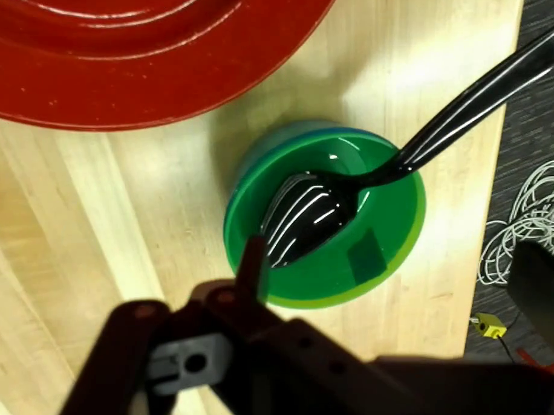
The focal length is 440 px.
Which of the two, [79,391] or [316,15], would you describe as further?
[316,15]

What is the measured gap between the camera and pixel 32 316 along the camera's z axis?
1.013 feet

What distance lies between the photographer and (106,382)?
0.086 m

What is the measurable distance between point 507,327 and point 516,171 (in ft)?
3.048

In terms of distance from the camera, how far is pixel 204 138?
10.53 inches

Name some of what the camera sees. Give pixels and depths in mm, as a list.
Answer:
- green-and-blue bowl (387, 223): 279 mm
- red plate (121, 90): 227 mm
- black spoon (315, 212): 265 mm

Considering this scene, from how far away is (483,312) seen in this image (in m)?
2.121

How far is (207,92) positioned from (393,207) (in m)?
0.131

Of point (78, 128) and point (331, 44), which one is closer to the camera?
point (78, 128)

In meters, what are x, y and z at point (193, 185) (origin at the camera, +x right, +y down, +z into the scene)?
(-0.052, -0.014, 0.282)

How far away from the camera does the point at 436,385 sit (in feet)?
0.280

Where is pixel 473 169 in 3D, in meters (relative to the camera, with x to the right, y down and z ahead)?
(0.147, -0.029, 0.323)

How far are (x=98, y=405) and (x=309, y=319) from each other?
301 mm

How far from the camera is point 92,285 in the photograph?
1.003 ft

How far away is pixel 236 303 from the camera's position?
112mm

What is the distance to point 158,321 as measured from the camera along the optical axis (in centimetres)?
10.4

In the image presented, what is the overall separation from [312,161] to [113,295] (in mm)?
167
